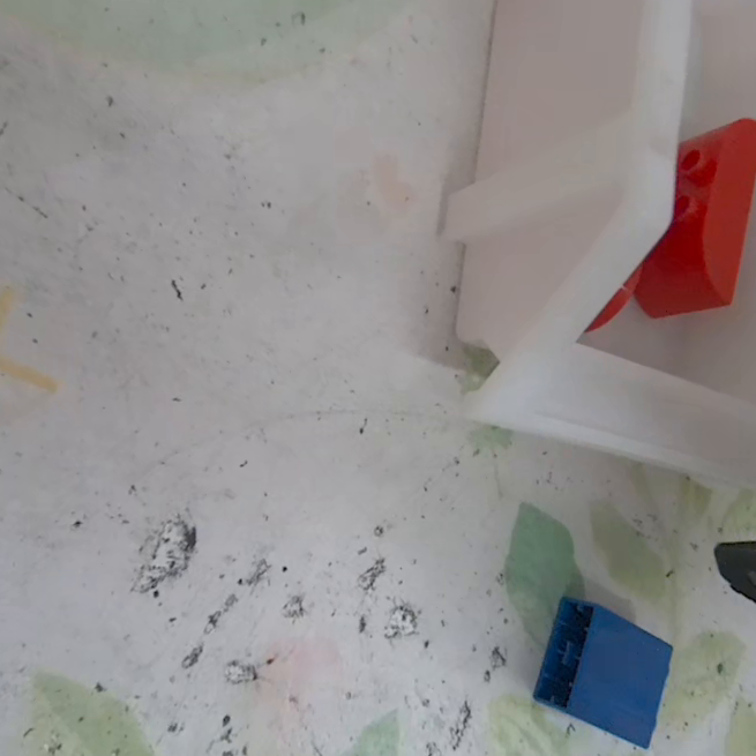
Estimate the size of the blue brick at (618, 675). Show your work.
Physical span: about 4.0 cm
Endpoints: (545, 651), (663, 691)
Span in the image = sqrt((663 - 545)^2 + (691 - 651)^2) = 125 px
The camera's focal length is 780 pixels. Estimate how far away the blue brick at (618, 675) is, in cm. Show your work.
Distance from the camera = focal length * physical span / span in the image = 780 * 4.0 / 125 = 25.0 cm
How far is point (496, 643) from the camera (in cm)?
22.9
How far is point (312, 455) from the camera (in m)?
0.202
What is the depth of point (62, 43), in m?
0.177
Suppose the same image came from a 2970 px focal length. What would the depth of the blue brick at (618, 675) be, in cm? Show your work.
Distance from the camera = focal length * physical span / span in the image = 2970 * 4.0 / 125 = 95.0 cm
